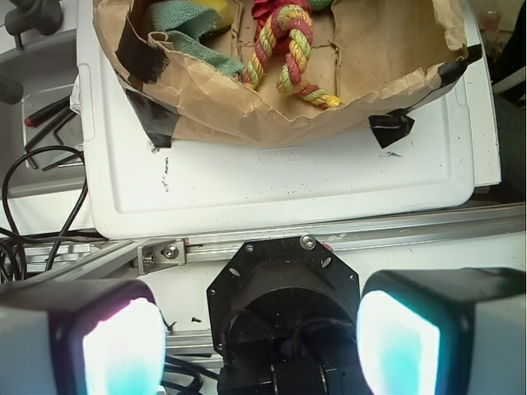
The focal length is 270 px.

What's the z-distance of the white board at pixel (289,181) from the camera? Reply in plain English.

28.6 cm from the camera.

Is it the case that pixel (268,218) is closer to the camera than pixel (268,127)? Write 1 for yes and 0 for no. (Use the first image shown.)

0

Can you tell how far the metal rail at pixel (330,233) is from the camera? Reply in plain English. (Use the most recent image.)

About 28.6 cm.

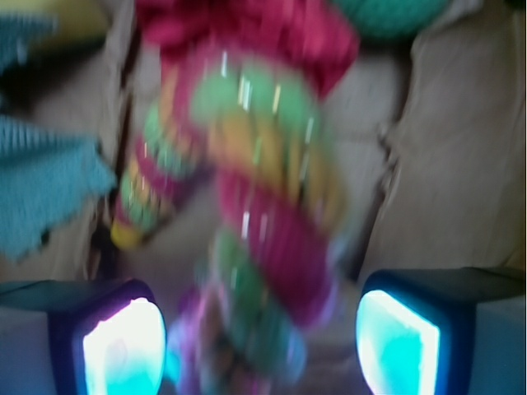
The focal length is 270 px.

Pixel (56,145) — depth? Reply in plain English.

About 8.9 cm from the camera.

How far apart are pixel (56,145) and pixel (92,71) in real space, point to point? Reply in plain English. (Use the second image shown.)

About 3.0 cm.

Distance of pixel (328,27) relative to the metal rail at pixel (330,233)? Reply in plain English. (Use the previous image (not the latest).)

Just about 21.8 cm.

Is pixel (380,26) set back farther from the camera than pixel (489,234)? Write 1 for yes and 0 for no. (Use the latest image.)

0

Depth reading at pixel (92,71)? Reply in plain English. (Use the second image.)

Close to 9.5 cm.

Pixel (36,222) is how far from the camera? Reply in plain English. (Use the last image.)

The depth is 9.6 cm.

